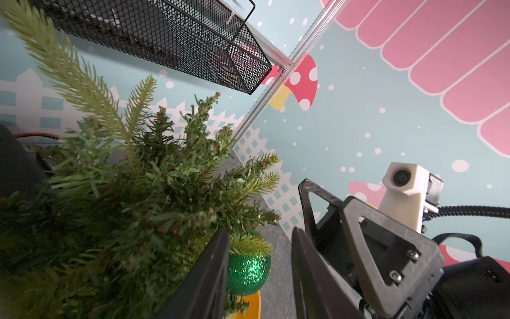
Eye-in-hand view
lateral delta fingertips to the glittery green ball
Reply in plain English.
0.8 cm to the left, approximately.
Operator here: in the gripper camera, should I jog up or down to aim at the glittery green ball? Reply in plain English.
The gripper should go down.
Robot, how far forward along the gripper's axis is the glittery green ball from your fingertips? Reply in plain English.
3.7 cm or so.
